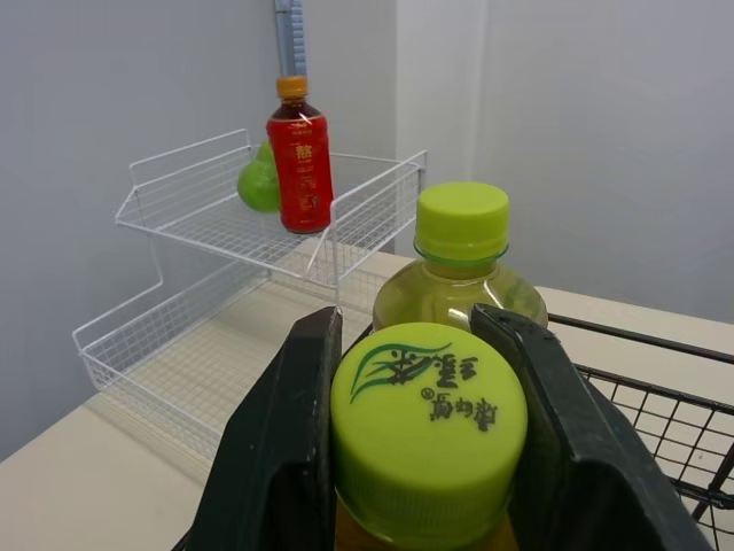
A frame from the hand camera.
depth reading for the surface at x=501, y=232: 12.0 centimetres
the surface at x=225, y=383 depth value: 50.5 centimetres
distance from camera to the surface at x=509, y=418: 6.6 centimetres
the surface at x=288, y=206-the surface at x=443, y=351 closer to camera: The surface at x=443, y=351
the surface at x=23, y=462 camera range: 42.9 centimetres
camera range to the surface at x=161, y=473: 41.3 centimetres
the surface at x=23, y=462 to the surface at x=161, y=473 dist: 14.1 centimetres
